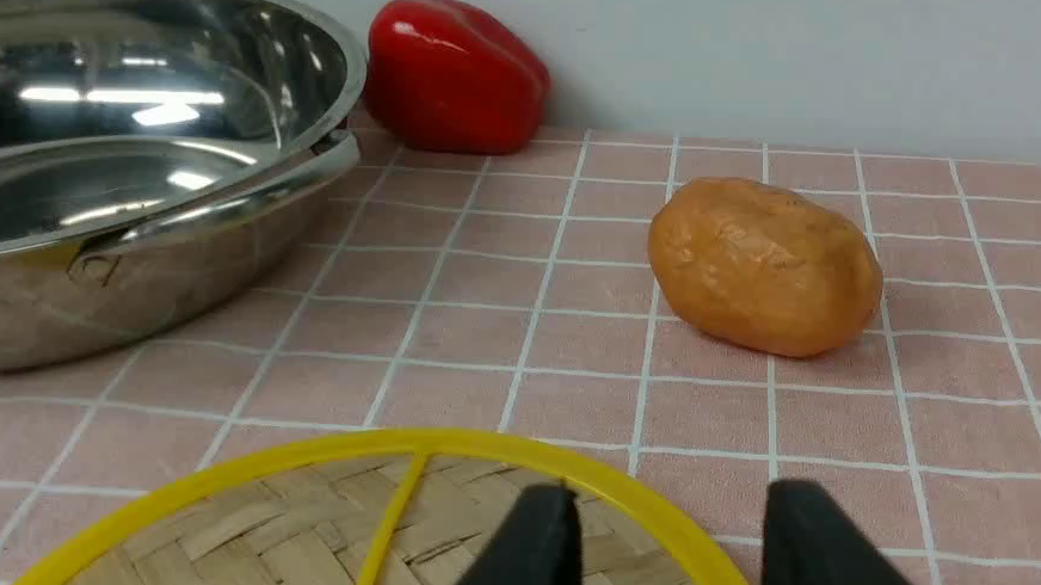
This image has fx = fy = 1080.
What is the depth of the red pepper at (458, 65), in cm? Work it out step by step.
Actual size ~ 6.9 cm
Endpoints: (451, 151), (464, 4)
Size in pixels = sqrt((464 - 451)**2 + (151 - 4)**2) = 148 px
Depth = focal length * actual size / size in pixels = 1080 * 6.9 / 148 = 50.4 cm
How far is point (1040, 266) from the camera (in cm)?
45.6
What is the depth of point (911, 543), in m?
0.320
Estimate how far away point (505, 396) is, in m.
0.372
